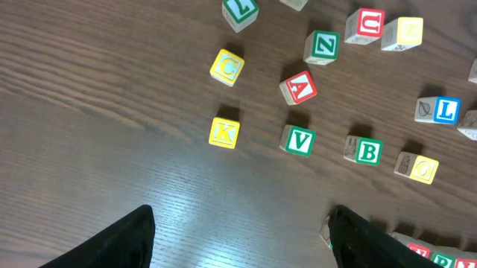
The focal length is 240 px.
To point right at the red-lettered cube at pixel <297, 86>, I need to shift 6.4cm to the right and 0.1cm up.
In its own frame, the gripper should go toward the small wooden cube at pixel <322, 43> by 9.1cm to the right and 4.5cm up.
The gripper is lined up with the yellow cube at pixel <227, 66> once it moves 1.4cm to the left and 2.2cm up.
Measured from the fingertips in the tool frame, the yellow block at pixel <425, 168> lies 22.3cm to the right, 9.2cm down and 17.1cm forward.
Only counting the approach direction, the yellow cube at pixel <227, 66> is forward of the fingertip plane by 19.9cm.
